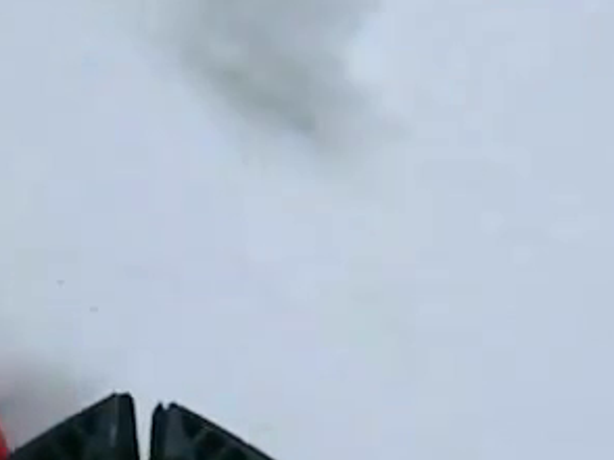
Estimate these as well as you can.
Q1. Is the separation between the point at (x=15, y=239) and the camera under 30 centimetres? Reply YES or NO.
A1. YES.

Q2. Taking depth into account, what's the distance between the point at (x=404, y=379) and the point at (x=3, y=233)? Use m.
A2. 0.073 metres.

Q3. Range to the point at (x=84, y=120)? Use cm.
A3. 14.4 centimetres.

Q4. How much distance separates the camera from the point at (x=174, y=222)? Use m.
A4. 0.151 metres.

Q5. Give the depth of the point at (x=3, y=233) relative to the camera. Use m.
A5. 0.142 metres.

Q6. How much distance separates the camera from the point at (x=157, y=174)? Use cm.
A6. 14.9 centimetres.

